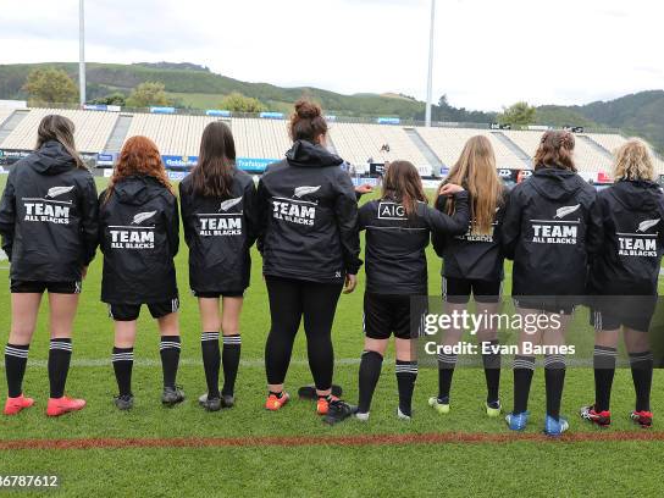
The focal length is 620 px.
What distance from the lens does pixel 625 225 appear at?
405cm

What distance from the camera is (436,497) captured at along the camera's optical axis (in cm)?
329

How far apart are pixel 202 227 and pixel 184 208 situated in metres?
0.20

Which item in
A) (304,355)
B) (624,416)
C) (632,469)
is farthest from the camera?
(304,355)

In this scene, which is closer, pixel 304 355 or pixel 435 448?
pixel 435 448

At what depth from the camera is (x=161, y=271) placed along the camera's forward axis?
4.29 meters

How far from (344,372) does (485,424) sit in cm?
148

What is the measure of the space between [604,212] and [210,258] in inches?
106

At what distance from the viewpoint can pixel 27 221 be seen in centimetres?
414

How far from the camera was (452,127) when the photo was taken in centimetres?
6759

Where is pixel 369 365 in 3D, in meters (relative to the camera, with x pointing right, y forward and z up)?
(0.25, 4.19, -0.79)

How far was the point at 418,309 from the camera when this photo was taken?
4.15m

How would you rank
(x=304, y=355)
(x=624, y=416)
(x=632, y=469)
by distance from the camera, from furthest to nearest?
1. (x=304, y=355)
2. (x=624, y=416)
3. (x=632, y=469)

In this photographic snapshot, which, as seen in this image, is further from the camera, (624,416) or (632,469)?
(624,416)

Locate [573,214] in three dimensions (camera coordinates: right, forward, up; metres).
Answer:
(1.54, 3.94, 0.22)

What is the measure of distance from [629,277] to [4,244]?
4238 millimetres

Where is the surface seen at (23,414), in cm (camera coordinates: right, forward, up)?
(-210, 426, -113)

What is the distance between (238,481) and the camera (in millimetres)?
3414

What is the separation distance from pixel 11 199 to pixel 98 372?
1674 millimetres

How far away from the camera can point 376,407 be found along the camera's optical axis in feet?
14.9

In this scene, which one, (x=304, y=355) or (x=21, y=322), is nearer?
(x=21, y=322)

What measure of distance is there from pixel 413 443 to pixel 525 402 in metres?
0.86

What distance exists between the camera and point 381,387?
499 cm
